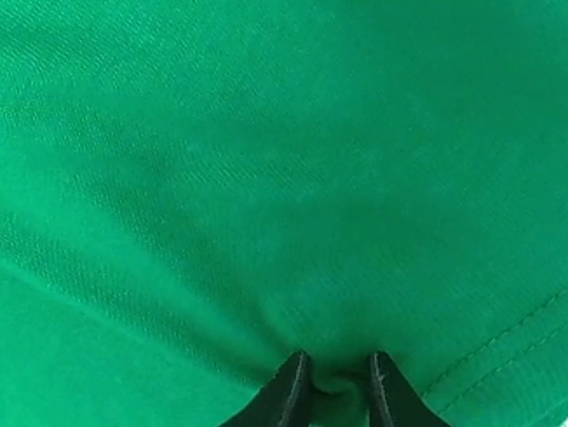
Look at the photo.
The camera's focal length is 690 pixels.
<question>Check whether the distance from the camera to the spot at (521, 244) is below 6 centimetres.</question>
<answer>nope</answer>
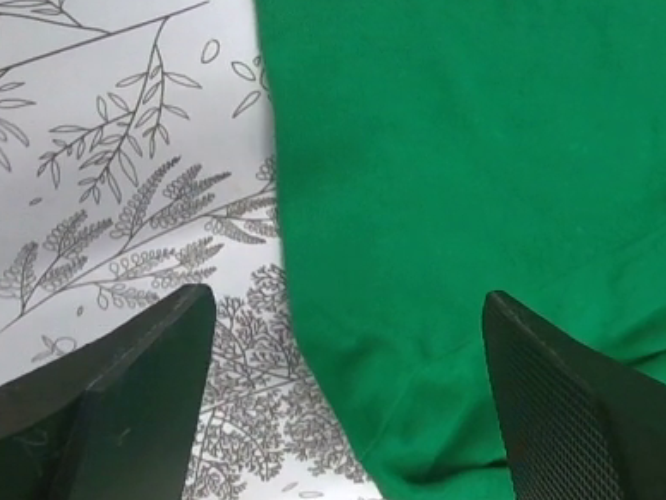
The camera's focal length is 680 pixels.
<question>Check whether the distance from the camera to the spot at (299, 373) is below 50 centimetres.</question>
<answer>yep</answer>
